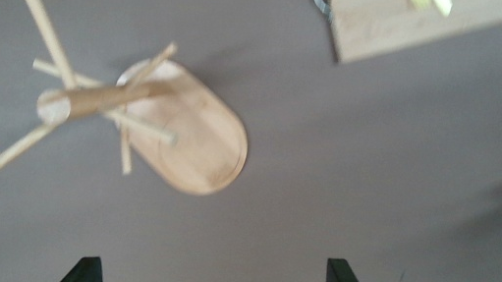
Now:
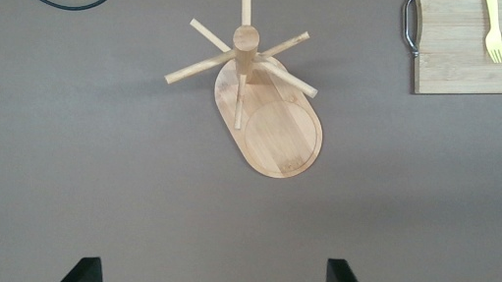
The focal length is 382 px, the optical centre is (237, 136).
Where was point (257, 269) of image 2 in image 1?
out of view
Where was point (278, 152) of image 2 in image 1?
[202, 165]
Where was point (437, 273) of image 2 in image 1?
[403, 246]
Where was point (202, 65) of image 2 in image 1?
[36, 134]
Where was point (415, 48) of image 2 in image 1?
[327, 12]
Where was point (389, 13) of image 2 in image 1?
out of view
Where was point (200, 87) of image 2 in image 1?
[98, 114]
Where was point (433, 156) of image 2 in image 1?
[374, 126]
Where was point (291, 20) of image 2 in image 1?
[178, 11]
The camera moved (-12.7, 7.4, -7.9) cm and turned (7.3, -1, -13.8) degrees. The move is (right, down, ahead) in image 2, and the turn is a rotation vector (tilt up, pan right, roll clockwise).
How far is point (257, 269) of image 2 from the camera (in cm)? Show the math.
Match in image 1: out of view, so can't triangulate
Depth by eye ≈ 65.0 cm
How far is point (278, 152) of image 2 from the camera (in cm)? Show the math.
Match in image 1: (202, 165)
Lens distortion: small
Corrected for the turn = (202, 165) rotated by (-7.3, 1, 13.8) degrees = (196, 206)
Parallax in x = 196 − 278 = -82 px
Pixels from centre = 196 − 237 = -41 px
Depth = (focal length × move right − pixels from centre × move ahead) / parallax = (382 × (-12.7) − (-41) × (-7.9)) / (-82) = (-4851.4 − 323.9) / (-82) = -5175.3 / (-82) = 63.1 cm
